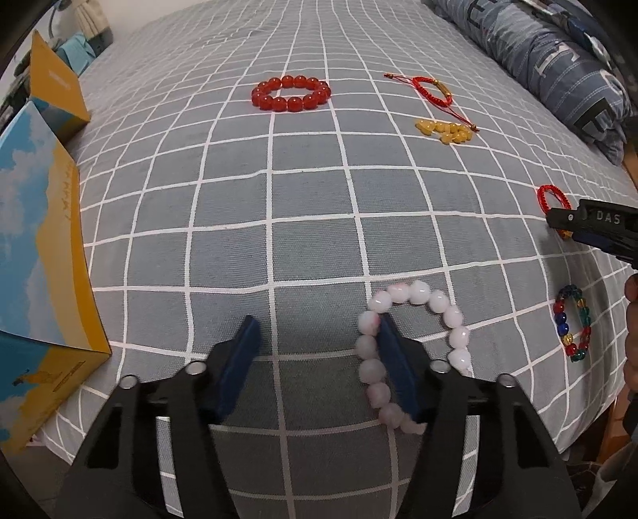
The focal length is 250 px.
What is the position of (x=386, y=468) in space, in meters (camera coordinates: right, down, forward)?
(0.032, 0.097, 0.082)

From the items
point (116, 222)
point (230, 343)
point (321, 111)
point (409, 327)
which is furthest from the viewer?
point (321, 111)

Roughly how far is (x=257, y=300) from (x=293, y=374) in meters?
0.040

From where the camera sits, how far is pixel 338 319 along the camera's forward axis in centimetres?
11.5

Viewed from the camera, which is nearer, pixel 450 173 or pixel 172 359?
pixel 172 359

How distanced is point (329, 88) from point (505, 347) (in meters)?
0.251

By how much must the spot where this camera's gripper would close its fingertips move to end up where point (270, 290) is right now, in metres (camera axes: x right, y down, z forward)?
(-0.023, -0.021, -0.010)

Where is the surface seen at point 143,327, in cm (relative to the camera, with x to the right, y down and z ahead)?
(-10.0, 3.7, 11.1)

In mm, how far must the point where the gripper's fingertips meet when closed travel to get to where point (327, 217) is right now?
61

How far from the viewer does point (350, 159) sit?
0.155 metres

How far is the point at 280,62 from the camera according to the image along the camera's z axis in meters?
0.239

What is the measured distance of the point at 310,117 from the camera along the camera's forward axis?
0.570 feet

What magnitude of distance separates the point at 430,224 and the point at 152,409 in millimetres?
165

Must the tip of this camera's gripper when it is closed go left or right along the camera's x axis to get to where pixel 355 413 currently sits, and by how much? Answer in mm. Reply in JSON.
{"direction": "right", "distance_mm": 17}

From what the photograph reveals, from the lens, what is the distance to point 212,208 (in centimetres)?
13.9

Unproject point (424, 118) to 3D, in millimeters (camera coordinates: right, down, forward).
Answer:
(99, -133, 184)

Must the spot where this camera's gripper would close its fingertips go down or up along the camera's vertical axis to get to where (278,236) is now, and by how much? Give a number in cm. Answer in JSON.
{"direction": "up", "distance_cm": 4.8}

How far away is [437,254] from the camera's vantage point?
131 mm

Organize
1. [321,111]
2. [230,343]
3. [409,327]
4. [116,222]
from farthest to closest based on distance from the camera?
[321,111] > [116,222] > [409,327] > [230,343]

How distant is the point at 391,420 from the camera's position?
0.090 metres

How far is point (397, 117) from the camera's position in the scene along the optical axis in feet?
0.590

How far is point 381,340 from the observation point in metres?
0.104

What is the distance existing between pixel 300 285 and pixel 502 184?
188mm

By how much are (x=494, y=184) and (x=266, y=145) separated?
0.602 ft

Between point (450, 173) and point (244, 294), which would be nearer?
point (244, 294)

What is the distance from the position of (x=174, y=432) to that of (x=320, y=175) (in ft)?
0.489

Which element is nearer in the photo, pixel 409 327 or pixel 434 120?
pixel 409 327
